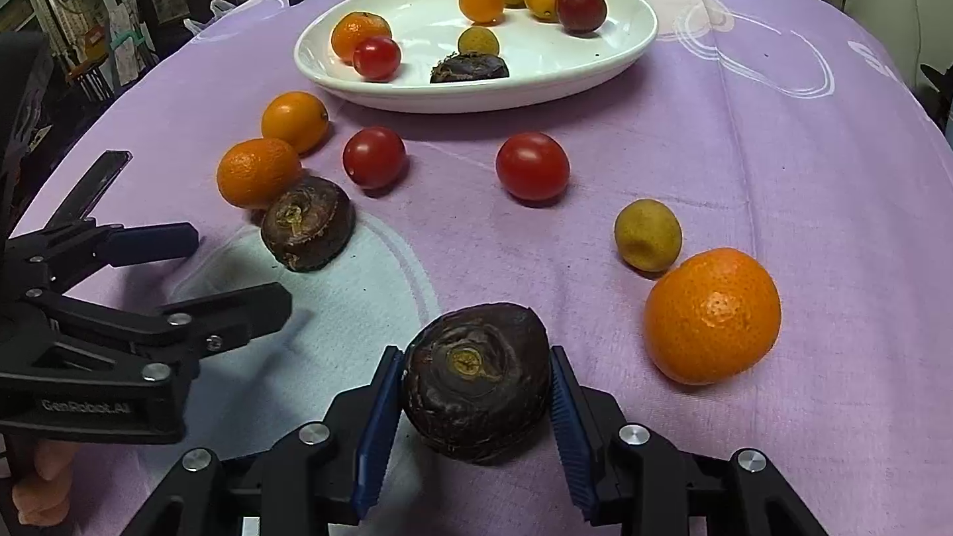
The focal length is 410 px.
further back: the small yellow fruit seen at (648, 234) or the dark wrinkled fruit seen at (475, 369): small yellow fruit
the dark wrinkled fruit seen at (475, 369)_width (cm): 4.0
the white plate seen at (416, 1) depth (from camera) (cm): 32.4
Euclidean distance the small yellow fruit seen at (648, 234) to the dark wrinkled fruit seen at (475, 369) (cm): 7.8
